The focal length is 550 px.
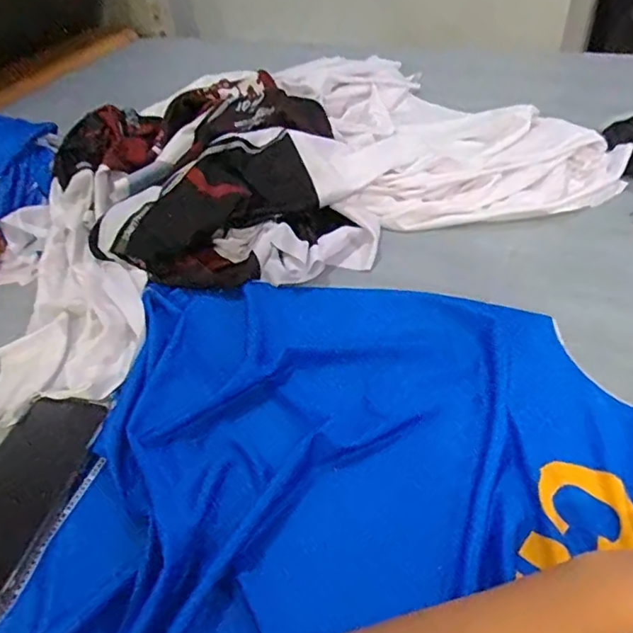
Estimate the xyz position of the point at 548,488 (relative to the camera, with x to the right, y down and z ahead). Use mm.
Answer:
(160, 119, 385)

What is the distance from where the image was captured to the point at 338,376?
47.1 centimetres

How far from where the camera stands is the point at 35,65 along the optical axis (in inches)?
48.77

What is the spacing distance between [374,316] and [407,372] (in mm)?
74

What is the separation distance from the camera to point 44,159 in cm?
70.2

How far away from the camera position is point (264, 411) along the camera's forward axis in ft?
1.478

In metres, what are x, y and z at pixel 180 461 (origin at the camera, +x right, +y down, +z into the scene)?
(-0.104, 0.110, 0.415)

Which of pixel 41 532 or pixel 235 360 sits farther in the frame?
pixel 235 360

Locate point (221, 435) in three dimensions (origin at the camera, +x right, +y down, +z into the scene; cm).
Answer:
(-7.5, 9.4, 43.2)

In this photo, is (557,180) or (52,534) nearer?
(52,534)

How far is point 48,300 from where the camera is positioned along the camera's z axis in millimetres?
581

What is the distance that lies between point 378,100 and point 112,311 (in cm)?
53.3

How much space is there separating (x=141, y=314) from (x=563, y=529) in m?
0.397

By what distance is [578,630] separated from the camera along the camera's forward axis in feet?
0.885

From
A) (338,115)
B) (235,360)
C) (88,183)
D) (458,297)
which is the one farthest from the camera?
(338,115)

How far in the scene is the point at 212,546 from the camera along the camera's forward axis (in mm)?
362

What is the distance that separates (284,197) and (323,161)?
0.230 feet

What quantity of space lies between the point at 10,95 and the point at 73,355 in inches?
36.93

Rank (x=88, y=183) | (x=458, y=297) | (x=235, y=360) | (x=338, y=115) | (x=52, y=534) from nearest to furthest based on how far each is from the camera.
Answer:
(x=52, y=534) → (x=235, y=360) → (x=458, y=297) → (x=88, y=183) → (x=338, y=115)

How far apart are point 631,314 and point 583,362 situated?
8.9 cm

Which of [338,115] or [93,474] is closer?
[93,474]

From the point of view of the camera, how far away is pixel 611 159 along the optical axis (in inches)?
26.73

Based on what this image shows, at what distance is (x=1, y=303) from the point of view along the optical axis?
59.3 centimetres
